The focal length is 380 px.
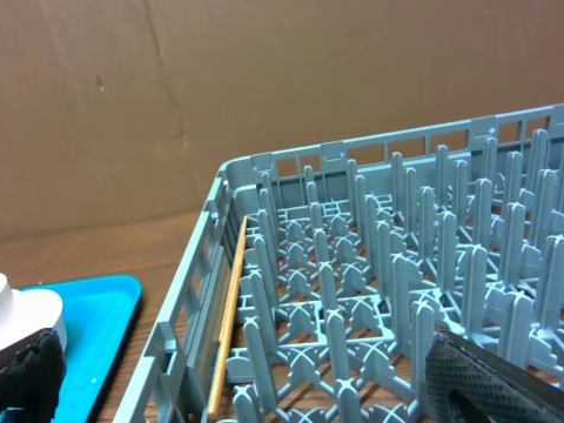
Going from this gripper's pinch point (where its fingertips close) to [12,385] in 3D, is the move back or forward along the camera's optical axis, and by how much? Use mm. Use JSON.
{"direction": "back", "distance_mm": 24}

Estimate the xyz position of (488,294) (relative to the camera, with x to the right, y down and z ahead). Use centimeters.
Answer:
(16.1, 6.5, 31.7)

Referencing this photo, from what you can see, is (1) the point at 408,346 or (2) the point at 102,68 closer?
(1) the point at 408,346

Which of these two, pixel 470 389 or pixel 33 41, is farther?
pixel 33 41

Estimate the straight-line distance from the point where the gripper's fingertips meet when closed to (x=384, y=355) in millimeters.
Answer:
225

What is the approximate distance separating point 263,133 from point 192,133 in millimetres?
110

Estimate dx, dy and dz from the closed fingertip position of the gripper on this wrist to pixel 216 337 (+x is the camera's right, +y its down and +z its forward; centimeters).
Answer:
(-4.6, 7.4, 22.8)

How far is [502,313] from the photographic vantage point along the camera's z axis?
1.021 feet

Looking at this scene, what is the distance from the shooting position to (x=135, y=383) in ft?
0.630

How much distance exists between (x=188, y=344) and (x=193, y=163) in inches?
14.93

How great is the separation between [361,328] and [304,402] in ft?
0.287

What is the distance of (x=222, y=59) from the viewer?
0.530 metres

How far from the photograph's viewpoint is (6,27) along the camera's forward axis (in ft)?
1.627

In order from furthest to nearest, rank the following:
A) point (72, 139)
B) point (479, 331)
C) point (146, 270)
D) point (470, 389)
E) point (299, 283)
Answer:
1. point (72, 139)
2. point (146, 270)
3. point (299, 283)
4. point (479, 331)
5. point (470, 389)

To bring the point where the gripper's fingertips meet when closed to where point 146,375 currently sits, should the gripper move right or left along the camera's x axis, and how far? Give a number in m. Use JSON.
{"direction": "left", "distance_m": 0.063}

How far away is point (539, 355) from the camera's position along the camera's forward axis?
11.33 inches

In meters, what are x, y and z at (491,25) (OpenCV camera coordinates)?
(0.276, -0.247, 0.529)

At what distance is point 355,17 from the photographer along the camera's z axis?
51.6cm

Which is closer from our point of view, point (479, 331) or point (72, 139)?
point (479, 331)

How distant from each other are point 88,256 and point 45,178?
0.559 ft

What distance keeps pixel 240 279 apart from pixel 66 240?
393mm

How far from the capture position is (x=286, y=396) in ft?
0.970

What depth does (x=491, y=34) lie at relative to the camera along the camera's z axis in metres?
0.534

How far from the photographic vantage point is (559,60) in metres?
0.553

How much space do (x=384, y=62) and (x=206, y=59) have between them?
0.818ft

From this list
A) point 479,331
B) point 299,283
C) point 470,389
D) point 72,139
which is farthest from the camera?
point 72,139

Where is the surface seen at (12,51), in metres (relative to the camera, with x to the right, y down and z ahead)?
(-0.390, -0.233, 0.510)
